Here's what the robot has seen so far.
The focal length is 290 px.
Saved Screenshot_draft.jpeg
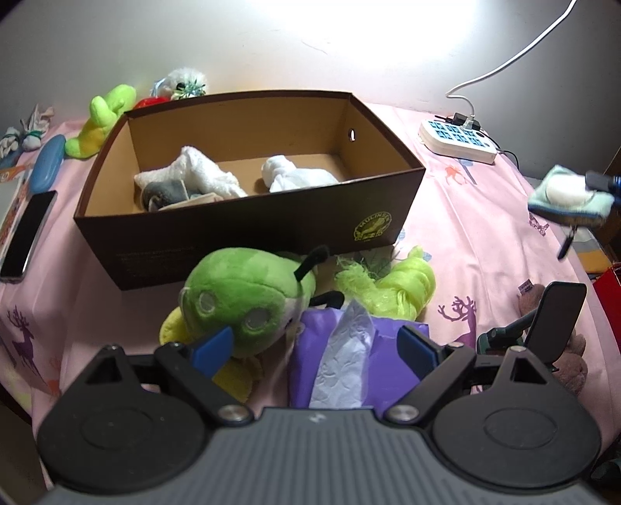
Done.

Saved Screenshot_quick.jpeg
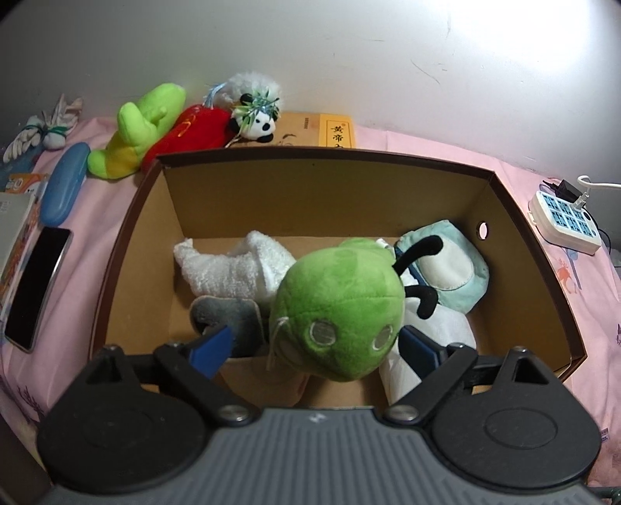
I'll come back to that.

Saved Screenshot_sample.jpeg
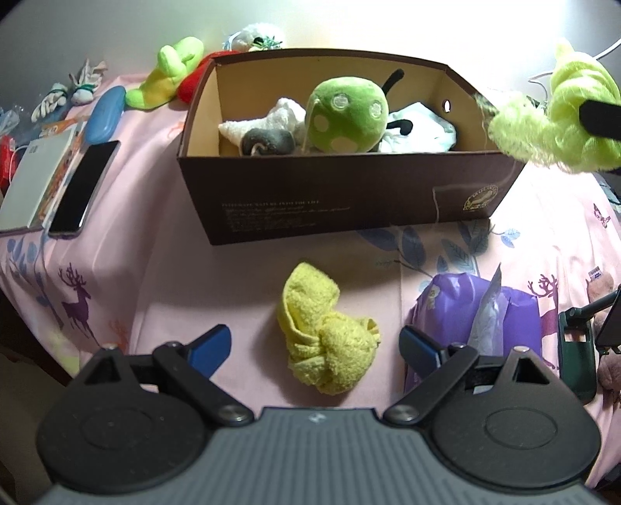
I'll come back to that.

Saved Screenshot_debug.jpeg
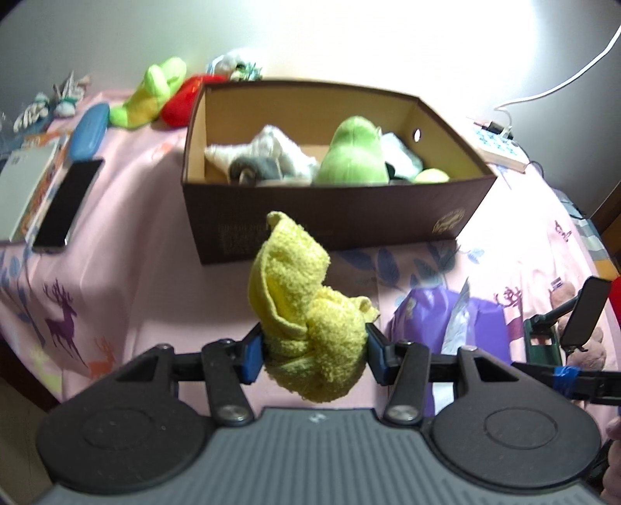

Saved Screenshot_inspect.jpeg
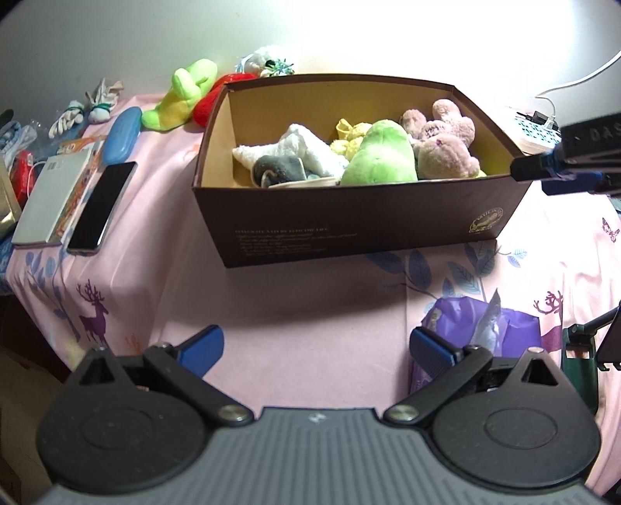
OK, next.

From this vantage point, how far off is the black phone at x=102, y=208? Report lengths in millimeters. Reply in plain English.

346 millimeters or so.

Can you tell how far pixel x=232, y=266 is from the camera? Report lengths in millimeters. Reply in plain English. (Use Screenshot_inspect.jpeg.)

The depth is 291 millimeters.

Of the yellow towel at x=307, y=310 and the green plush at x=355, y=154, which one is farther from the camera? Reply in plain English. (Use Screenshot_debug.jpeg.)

The green plush is deeper.

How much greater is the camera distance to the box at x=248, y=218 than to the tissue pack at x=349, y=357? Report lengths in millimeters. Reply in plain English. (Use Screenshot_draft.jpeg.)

The box at x=248, y=218 is 43 millimeters farther back.

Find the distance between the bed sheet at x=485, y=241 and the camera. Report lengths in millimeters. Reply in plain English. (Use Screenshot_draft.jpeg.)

About 382 millimeters.

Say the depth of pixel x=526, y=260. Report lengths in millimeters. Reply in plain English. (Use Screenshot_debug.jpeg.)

It's roughly 377 millimeters from the lens.

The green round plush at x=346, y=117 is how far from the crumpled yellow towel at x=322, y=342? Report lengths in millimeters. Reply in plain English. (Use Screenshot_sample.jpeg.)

I'd say 178 millimeters.

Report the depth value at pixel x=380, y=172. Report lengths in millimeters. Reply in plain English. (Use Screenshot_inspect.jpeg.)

Roughly 253 millimeters from the viewpoint.

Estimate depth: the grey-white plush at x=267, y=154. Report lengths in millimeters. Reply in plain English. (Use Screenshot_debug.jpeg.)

Around 323 millimeters.

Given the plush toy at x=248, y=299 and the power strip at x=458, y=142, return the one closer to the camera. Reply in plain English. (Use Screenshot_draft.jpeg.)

Closer: the plush toy

